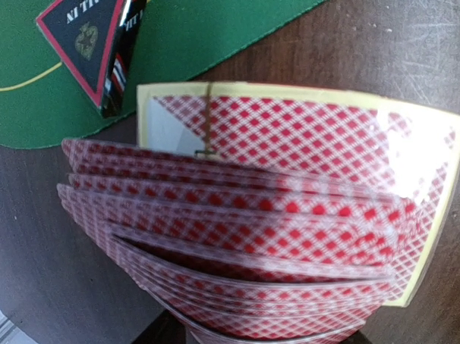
Q: Give the two-axis move, ignoring depth, that centers the gripper on the pink-backed playing cards at (250, 227).
Options: left by 0.001 metres, up by 0.057 metres | left by 0.001 metres, down by 0.057 metres
A: left by 0.001 metres, up by 0.057 metres
